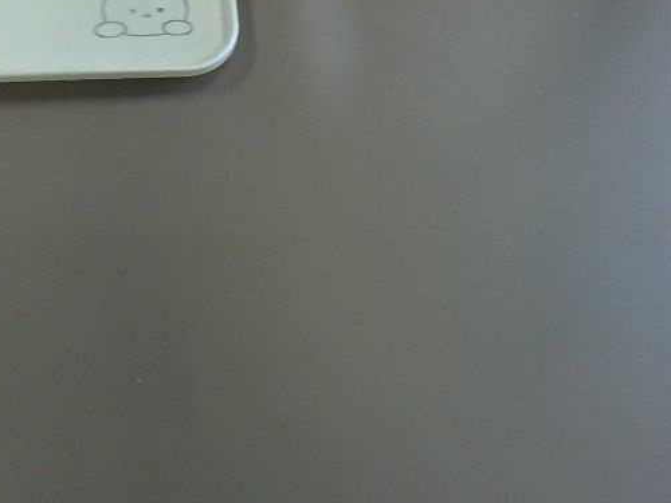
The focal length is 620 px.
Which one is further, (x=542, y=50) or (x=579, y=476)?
(x=542, y=50)

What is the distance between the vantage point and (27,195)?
1.184 ft

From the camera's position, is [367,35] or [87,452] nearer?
[87,452]

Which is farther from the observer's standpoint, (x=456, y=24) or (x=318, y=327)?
(x=456, y=24)

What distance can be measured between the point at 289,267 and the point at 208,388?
8.0 centimetres

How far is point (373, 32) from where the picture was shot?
1.370 ft

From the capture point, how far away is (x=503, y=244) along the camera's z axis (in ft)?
1.221

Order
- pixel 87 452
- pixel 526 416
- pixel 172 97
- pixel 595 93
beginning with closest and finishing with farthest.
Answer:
1. pixel 87 452
2. pixel 526 416
3. pixel 172 97
4. pixel 595 93

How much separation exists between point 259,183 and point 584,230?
200 mm

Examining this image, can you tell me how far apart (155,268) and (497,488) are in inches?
8.70

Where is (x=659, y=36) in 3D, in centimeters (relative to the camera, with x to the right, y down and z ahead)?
(22.8, -15.1, 43.6)

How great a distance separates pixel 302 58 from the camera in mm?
406

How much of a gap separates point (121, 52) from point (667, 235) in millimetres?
358

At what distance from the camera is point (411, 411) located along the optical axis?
0.335 m

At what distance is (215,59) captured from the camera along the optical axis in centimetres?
38.8

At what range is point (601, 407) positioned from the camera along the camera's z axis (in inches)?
13.51

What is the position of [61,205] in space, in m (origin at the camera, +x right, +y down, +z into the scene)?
(-0.156, -0.026, 0.360)

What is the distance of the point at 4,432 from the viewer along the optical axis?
0.316 m

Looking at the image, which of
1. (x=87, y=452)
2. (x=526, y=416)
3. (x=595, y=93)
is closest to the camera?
(x=87, y=452)

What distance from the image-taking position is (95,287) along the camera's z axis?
1.133ft

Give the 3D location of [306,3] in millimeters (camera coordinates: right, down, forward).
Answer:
(-19, -165, 421)

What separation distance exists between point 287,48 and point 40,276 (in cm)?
20.5

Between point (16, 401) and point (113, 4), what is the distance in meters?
0.251
